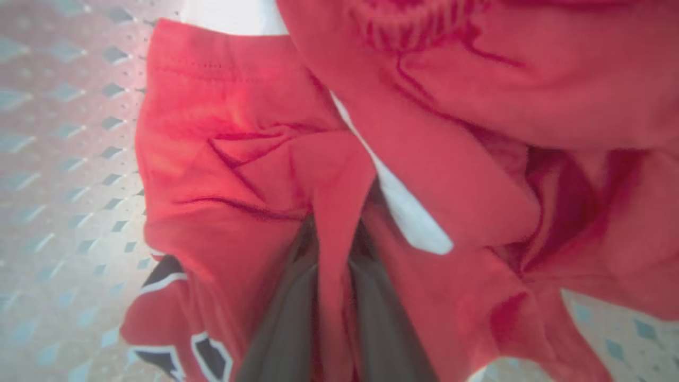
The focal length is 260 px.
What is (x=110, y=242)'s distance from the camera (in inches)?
4.34

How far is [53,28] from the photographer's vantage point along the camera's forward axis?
0.06m

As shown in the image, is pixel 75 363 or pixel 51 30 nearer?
pixel 51 30

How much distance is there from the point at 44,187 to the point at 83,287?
54 millimetres

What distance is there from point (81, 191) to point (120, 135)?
2.4 cm

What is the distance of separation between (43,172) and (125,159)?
0.095 feet

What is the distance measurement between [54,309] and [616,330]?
22.3cm

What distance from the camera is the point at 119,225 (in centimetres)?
11.1

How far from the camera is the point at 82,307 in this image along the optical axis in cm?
10.6

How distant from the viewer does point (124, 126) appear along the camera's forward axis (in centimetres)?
9.6

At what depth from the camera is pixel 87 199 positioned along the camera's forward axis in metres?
0.09

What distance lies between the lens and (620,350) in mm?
96

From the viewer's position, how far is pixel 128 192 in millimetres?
109

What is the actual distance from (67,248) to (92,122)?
0.161 ft

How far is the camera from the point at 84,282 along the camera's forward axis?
0.10 meters

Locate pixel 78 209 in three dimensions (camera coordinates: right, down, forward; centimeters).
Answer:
(-9.3, 0.9, 9.0)

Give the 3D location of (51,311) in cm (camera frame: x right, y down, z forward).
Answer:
(-11.0, 4.9, 9.4)

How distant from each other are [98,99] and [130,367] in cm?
11.8

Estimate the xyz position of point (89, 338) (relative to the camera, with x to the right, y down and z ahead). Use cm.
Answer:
(-10.9, 6.8, 10.9)
